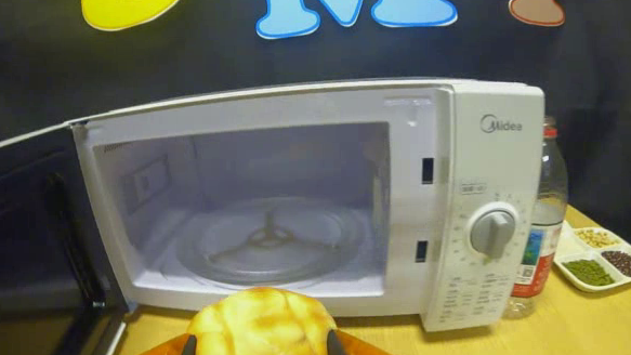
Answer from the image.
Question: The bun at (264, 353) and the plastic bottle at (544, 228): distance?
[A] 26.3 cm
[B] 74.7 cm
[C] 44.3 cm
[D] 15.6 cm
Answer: A

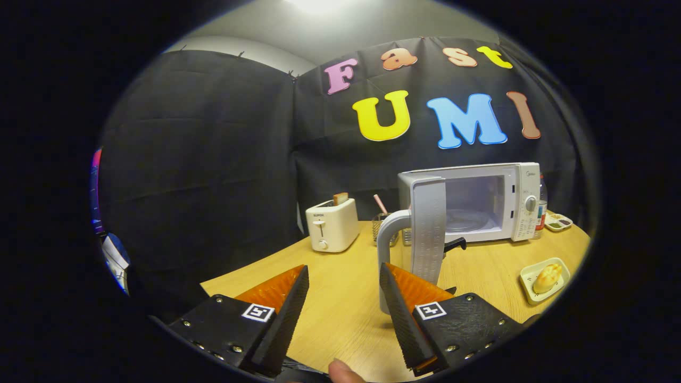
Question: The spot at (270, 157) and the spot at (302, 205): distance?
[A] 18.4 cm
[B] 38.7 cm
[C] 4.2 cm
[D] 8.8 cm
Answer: B

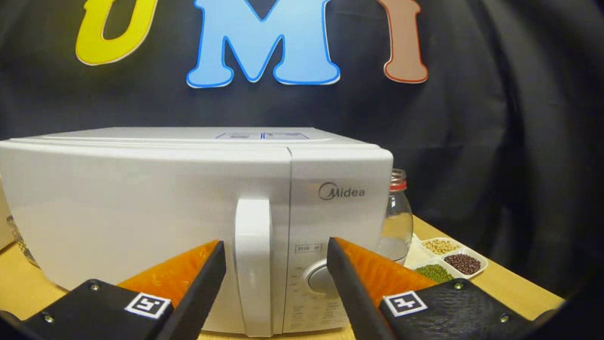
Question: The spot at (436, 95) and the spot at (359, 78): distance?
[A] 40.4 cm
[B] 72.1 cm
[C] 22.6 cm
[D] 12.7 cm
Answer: C

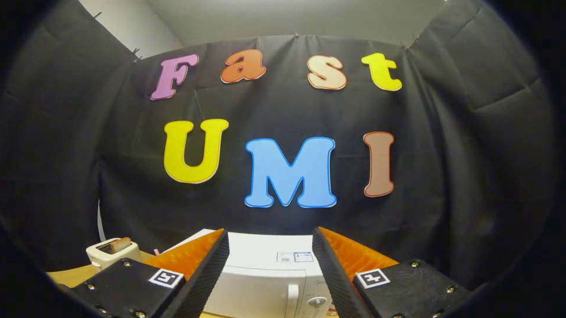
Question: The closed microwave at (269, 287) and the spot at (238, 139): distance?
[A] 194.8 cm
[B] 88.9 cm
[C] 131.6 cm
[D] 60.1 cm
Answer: D

